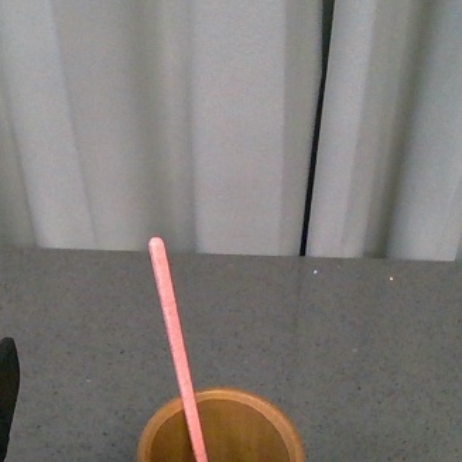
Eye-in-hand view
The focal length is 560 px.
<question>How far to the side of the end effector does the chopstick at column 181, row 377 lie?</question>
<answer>0.6 in to the left, approximately.</answer>
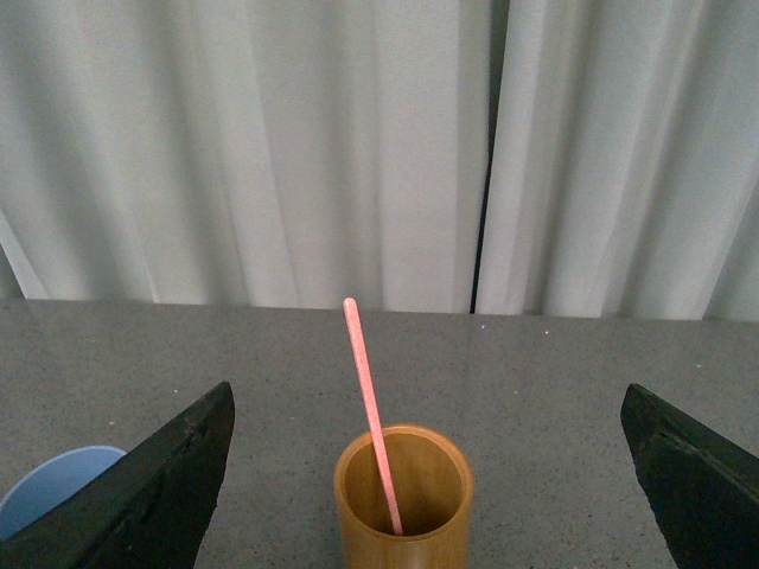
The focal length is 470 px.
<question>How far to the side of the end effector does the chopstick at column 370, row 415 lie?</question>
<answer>0.6 in to the left, approximately.</answer>
